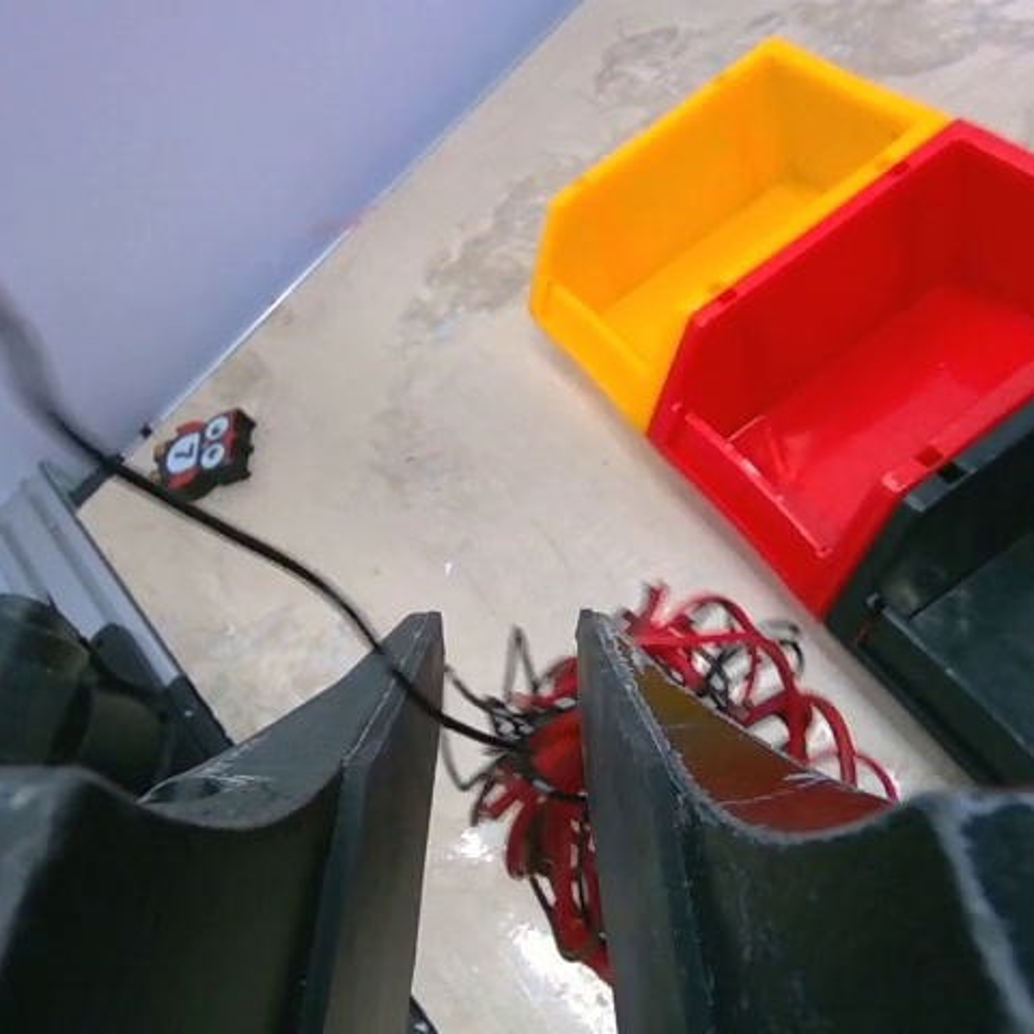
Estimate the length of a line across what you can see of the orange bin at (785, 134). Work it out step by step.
Real size: about 18.2 cm
Opposite edges: (565, 348), (840, 69)
Size in the image = sqrt((840 - 565)^2 + (348 - 69)^2) = 392 px
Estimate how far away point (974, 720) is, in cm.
27.6
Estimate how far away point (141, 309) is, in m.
0.62
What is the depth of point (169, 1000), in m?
0.04
